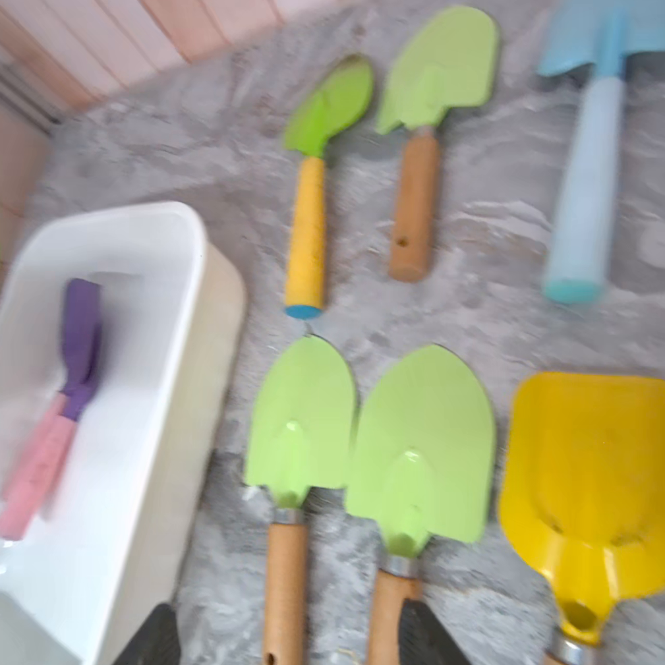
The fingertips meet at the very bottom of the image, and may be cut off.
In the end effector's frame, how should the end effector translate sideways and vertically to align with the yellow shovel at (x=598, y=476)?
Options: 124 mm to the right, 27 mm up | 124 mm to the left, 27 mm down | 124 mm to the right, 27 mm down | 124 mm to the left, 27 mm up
124 mm to the right, 27 mm down
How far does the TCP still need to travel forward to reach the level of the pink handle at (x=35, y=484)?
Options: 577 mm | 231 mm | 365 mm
231 mm
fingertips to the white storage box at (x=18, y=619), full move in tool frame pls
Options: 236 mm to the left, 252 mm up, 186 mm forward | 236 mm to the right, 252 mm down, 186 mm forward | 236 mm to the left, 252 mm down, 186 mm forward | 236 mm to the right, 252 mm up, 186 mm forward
236 mm to the left, 252 mm down, 186 mm forward
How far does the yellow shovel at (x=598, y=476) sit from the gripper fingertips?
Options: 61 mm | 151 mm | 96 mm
151 mm
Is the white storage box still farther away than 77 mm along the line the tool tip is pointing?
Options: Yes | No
Yes
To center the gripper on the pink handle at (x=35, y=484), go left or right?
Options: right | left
left
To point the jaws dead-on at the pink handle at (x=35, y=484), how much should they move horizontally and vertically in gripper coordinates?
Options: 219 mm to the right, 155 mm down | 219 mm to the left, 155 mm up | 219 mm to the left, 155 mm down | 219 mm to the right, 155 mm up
219 mm to the left, 155 mm down
